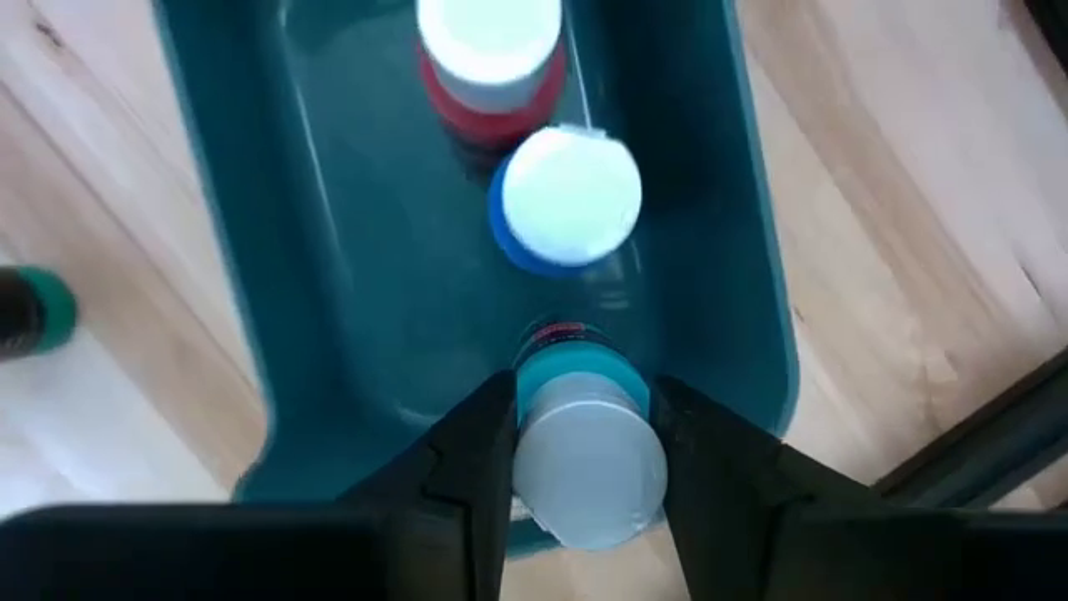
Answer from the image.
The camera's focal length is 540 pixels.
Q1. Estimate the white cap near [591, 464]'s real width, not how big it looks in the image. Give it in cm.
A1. 2.4 centimetres

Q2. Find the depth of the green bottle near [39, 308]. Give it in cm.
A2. 18.7 centimetres

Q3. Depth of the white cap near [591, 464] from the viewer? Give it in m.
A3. 0.089 metres

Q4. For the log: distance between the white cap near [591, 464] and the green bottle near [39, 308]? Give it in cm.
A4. 20.9 centimetres

